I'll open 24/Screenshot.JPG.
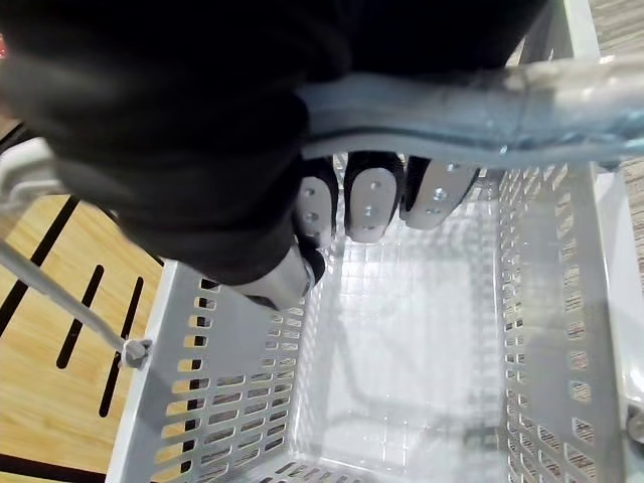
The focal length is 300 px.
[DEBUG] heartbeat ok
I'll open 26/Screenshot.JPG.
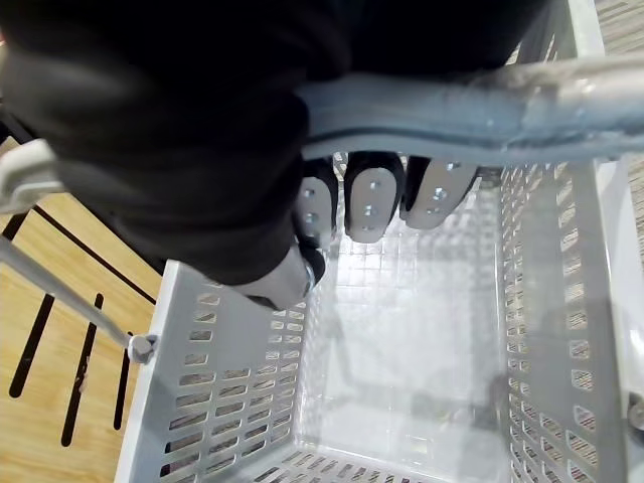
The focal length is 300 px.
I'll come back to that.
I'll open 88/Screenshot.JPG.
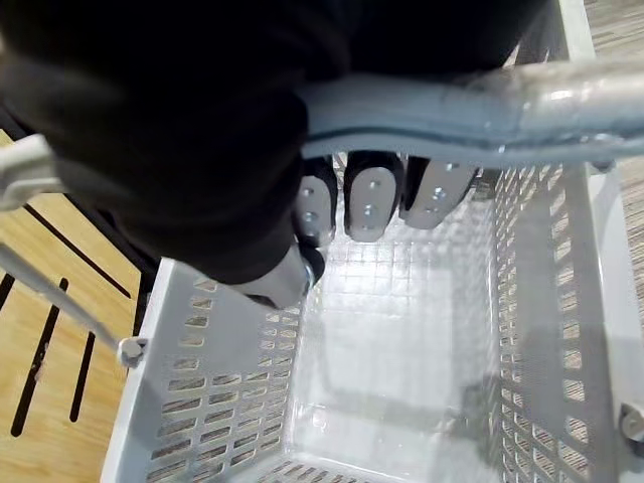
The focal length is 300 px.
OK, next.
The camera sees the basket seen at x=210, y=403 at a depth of 231 mm.
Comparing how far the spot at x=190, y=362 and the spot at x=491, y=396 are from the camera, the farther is the spot at x=491, y=396.
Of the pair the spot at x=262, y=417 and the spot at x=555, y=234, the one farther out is the spot at x=262, y=417.
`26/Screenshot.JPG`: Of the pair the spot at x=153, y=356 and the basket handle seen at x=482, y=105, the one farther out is the spot at x=153, y=356.
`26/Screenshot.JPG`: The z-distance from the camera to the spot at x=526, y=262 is 214 mm.
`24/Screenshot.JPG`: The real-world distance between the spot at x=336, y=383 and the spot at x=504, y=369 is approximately 168 mm.
